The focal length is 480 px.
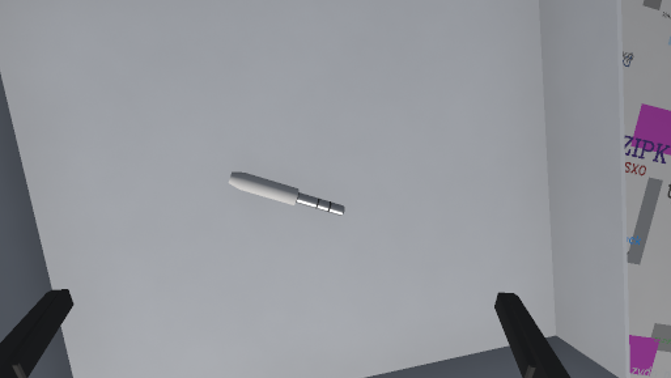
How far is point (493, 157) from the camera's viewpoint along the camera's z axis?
12.12 inches

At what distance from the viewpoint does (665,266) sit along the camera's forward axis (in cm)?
34.9

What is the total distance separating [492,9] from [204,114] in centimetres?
18.4

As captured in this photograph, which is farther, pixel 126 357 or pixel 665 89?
pixel 665 89

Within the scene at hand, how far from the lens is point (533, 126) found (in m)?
0.310

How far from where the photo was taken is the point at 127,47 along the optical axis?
261mm

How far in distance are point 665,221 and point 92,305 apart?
385 millimetres

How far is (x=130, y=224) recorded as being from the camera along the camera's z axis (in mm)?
273

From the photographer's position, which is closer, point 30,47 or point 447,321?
point 30,47

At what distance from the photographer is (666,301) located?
0.353 metres

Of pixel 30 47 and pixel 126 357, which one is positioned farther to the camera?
pixel 126 357

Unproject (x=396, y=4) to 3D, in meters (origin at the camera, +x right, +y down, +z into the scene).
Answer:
(0.036, -0.108, 0.284)

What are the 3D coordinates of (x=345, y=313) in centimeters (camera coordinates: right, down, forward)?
(0.7, 7.9, 30.3)

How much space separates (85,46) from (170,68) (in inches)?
1.73

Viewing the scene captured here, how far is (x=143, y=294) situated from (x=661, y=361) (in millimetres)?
374

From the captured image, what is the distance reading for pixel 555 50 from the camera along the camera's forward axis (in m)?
0.291

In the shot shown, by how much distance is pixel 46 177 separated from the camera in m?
0.262
